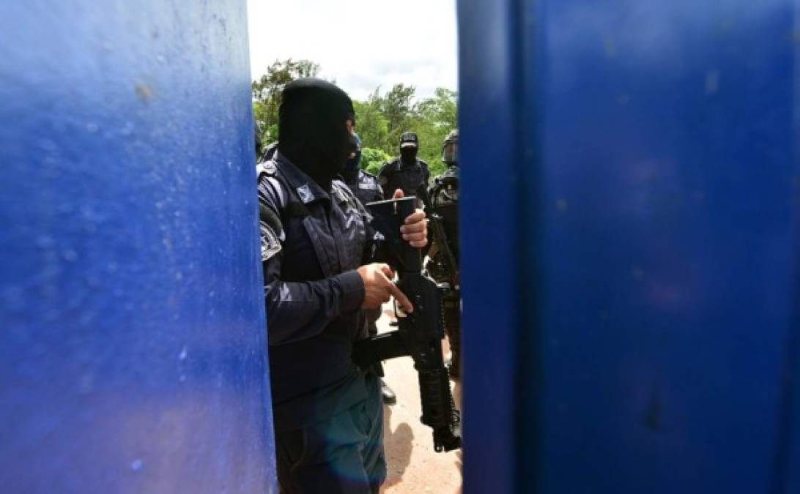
I'd like the distance from the camera to the black ski mask seen at 316,129. Use feet.
=> 5.9 feet
I'd like the distance from the camera to the navy blue uniform shirt seen at 311,291. Use feet.
=> 5.3 feet
I'd like the distance from the camera to the surface at 666,46. Use feet.
=> 2.2 feet
I'd like the distance from the camera to the third masked officer seen at 405,169. Use feet.
=> 16.0 feet
I'd like the distance from the camera to the masked police officer seen at 322,296. Use feet.
=> 5.3 feet
I'd like the distance from the camera to the assault rifle seen at 415,328. Use feet.
=> 6.2 feet
What distance is the surface at 349,290 from the camera at? Use feet.
=> 5.4 feet
So how far away from us is the surface at 680,125 in this picture? Use feet.
=> 2.2 feet
